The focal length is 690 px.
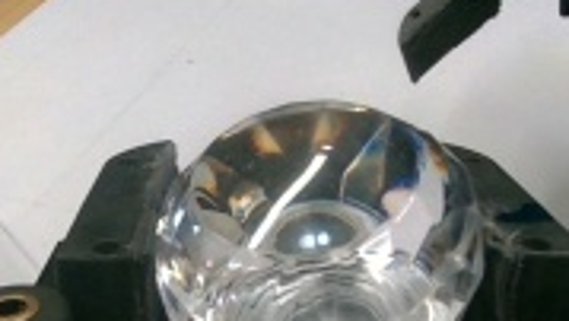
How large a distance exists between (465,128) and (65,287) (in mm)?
322

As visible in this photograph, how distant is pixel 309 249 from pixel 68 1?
0.521 meters

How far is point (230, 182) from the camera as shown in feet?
0.315

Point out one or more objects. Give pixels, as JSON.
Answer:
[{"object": "faceted clear crystal knob", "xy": [316, 252]}]

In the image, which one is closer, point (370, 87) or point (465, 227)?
point (465, 227)

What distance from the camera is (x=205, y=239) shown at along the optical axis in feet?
0.294

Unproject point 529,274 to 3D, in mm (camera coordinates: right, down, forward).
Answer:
(30, 14, 83)

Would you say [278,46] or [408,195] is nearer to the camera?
[408,195]

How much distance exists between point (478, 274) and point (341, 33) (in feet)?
1.310

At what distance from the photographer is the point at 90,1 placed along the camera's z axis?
554mm

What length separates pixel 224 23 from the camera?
501 millimetres

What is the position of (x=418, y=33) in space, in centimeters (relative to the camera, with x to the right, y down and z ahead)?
(4.3, -4.0, 23.1)

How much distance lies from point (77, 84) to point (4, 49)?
0.090 metres

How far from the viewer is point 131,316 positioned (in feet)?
0.266

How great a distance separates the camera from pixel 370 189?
9.3cm

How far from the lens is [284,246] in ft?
0.289

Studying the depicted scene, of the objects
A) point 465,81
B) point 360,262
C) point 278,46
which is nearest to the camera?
point 360,262

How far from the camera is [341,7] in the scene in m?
0.506
